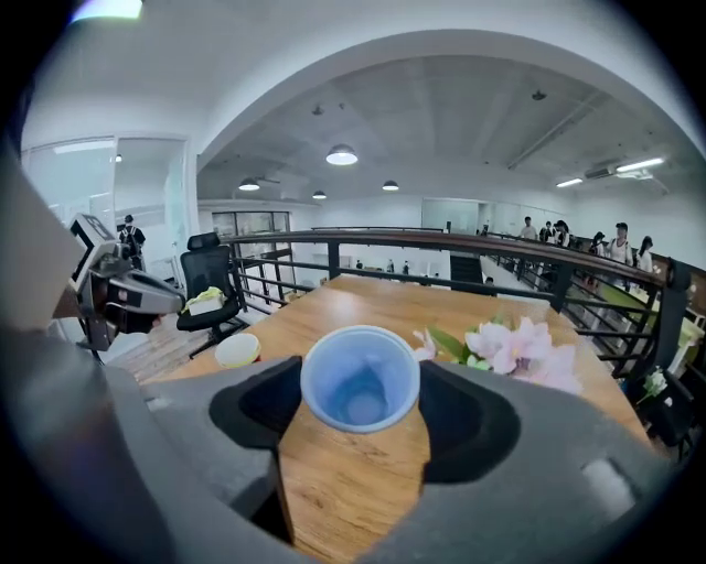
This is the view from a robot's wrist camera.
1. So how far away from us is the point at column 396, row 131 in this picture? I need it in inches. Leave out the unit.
130.9
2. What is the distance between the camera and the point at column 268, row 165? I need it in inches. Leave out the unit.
170.3
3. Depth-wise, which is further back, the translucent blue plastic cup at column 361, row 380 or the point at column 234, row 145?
point at column 234, row 145
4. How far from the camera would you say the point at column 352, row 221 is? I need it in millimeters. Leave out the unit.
6524
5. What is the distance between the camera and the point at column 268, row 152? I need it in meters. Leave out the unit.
3.642
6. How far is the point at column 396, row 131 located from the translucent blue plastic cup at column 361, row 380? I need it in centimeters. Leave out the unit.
502.0
